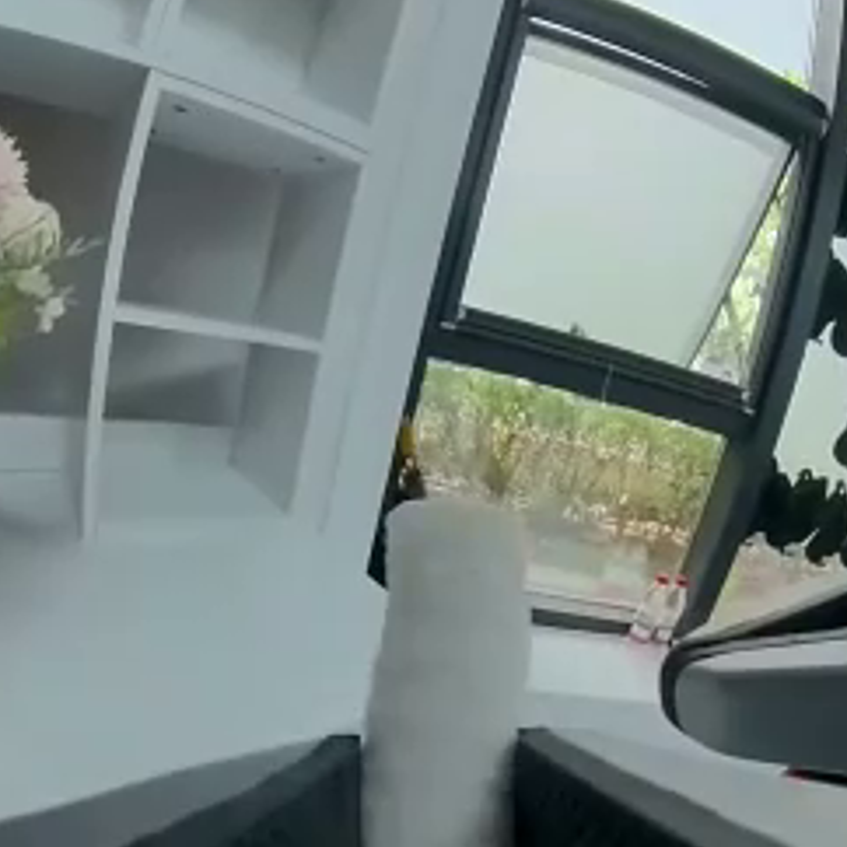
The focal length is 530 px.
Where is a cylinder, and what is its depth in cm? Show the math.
Pixel: (449, 659)
Endpoints: (368, 693), (522, 706)
Span in the image = sqrt((522 - 368)^2 + (706 - 693)^2) = 155 px
Physical span: about 3.1 cm
Depth = focal length * physical span / span in the image = 530 * 3.1 / 155 = 10.6 cm
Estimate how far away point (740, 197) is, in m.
1.263
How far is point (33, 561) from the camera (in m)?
0.474
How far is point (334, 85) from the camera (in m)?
0.675
